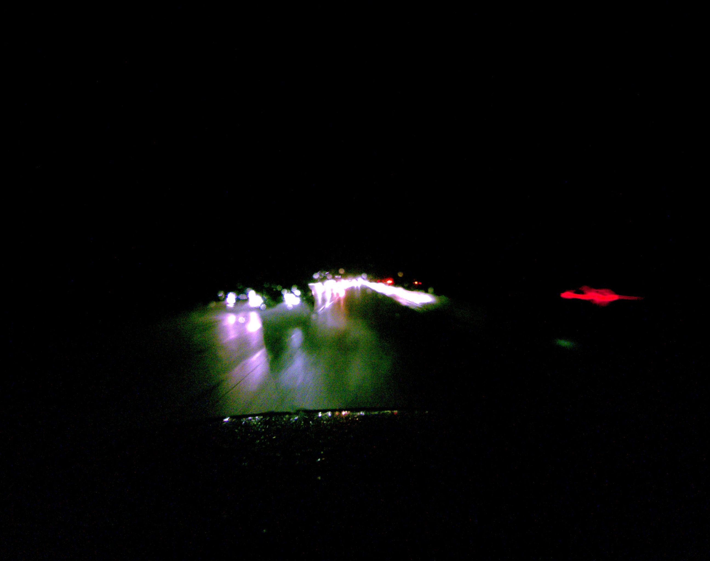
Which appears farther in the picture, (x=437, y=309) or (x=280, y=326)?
(x=280, y=326)

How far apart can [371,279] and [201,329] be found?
27.8ft

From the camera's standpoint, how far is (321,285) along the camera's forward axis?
56899 millimetres

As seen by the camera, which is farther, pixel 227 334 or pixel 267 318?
pixel 267 318

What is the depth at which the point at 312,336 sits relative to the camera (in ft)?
24.8

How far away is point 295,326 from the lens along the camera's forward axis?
9491 mm

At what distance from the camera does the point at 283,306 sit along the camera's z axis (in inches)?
393

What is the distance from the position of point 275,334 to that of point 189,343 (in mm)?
2425

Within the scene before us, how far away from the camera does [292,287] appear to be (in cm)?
1190

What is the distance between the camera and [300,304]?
10.3 metres

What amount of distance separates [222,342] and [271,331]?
2.12 metres

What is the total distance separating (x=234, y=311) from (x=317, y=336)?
8879 mm

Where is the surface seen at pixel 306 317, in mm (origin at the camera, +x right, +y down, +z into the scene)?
(-2353, 1603, 11753)

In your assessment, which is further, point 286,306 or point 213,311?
point 213,311

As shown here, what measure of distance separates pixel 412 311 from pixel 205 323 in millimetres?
9535

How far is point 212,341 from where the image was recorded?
7.41 metres

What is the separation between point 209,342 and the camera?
724 cm

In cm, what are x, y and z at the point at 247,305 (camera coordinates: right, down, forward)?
(-634, 131, 1453)

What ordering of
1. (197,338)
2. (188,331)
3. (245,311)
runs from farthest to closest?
(245,311), (188,331), (197,338)

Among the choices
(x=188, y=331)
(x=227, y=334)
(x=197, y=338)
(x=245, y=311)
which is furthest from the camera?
(x=245, y=311)

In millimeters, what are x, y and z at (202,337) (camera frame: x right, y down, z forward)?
(-4996, 1748, 8094)

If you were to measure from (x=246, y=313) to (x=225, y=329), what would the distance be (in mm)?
4888

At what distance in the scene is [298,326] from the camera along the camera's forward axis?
9.45 meters
